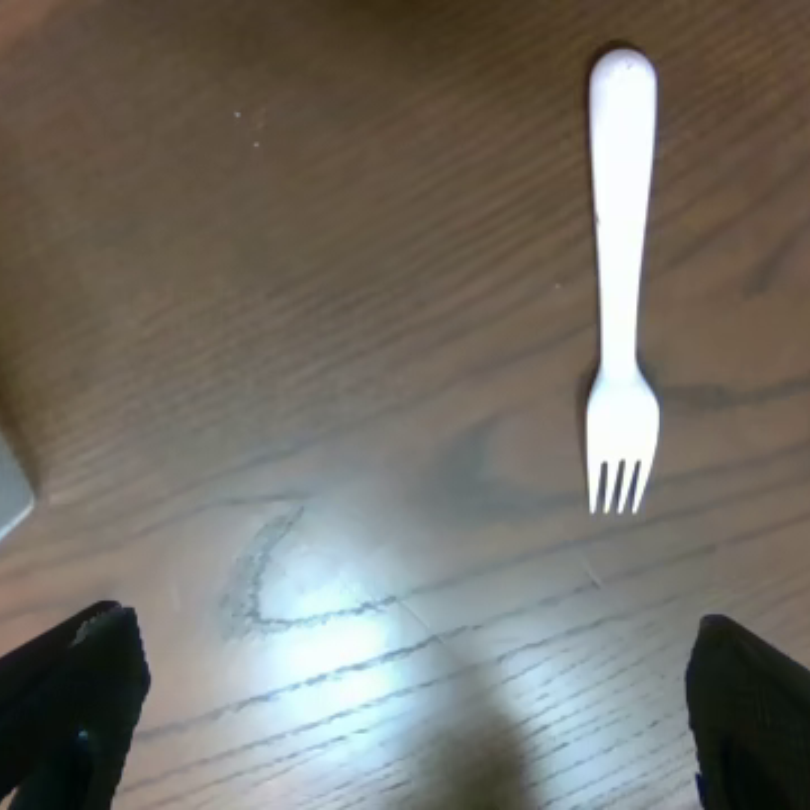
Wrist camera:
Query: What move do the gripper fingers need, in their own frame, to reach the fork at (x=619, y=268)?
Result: 7.3 centimetres to the right, 0.9 centimetres up, 17.6 centimetres forward.
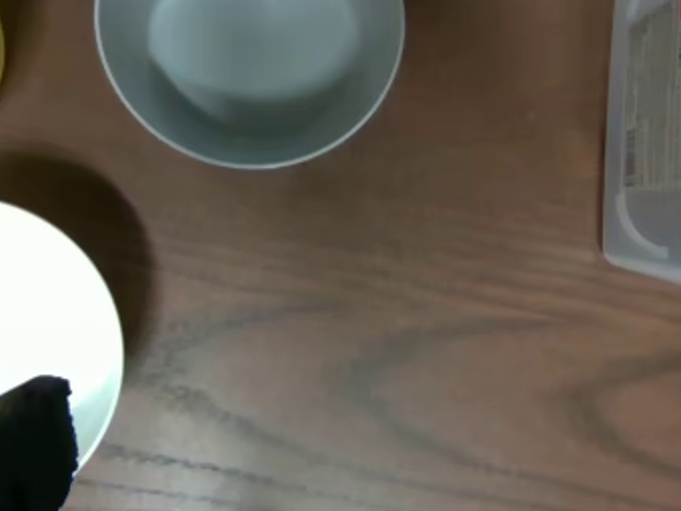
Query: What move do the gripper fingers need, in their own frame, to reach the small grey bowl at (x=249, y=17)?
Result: 5.7 centimetres to the left, 0.9 centimetres up, 23.1 centimetres forward.
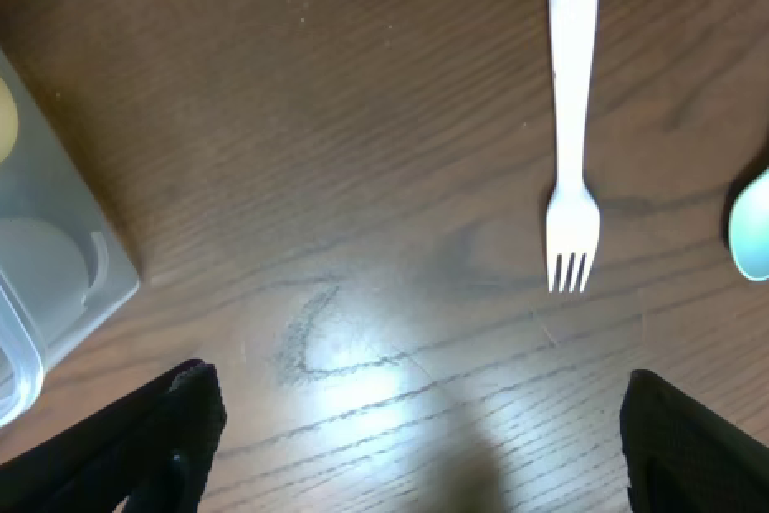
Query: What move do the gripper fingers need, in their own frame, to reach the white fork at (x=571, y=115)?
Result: 7.2 centimetres to the right, 0.9 centimetres up, 17.5 centimetres forward.
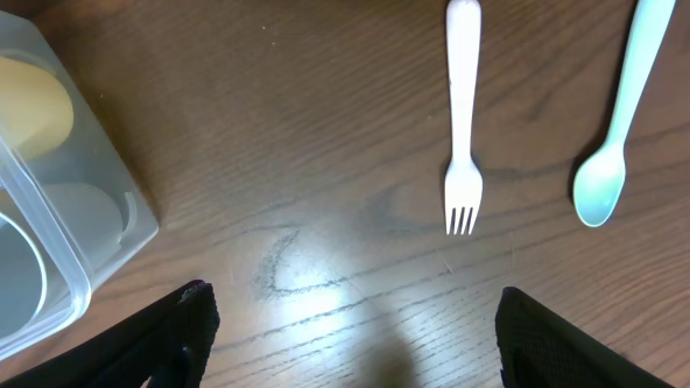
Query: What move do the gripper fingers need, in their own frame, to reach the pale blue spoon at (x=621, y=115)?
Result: 17.7 centimetres to the right, 0.5 centimetres up, 17.0 centimetres forward.
